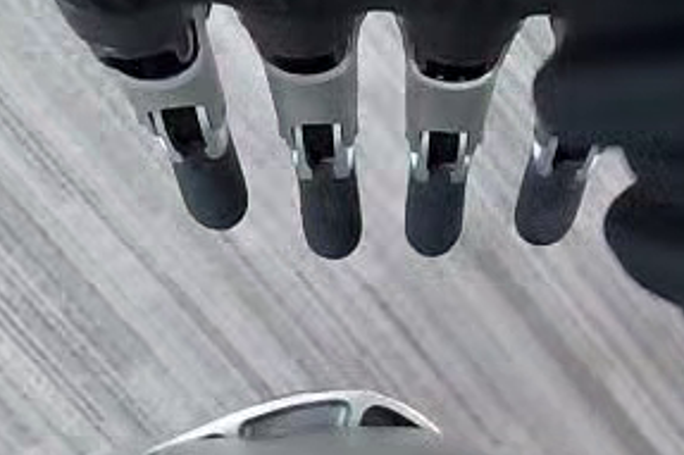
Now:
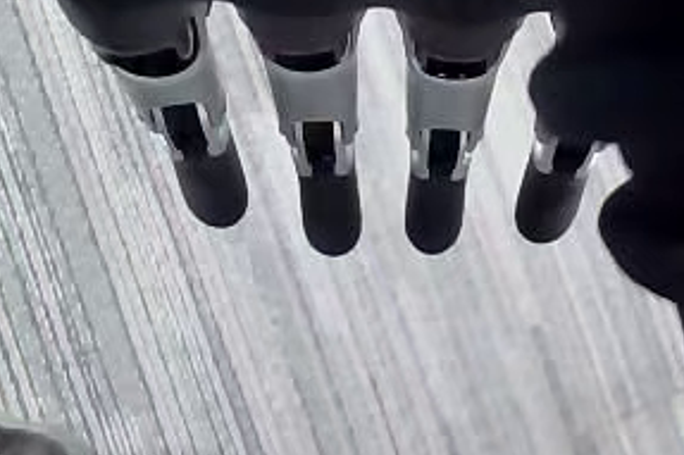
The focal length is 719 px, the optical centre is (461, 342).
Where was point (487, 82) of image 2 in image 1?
on the gripper
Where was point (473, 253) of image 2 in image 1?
hidden
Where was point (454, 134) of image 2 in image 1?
on the gripper
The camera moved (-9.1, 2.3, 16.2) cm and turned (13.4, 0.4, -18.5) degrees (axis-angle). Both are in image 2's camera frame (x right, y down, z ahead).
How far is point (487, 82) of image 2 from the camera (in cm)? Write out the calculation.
Same point in image 1: it moves with the camera, so can't triangulate
Depth ≈ 13.0 cm
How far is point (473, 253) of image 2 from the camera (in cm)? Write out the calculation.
Same point in image 1: hidden, so can't triangulate
Depth ≈ 49.8 cm
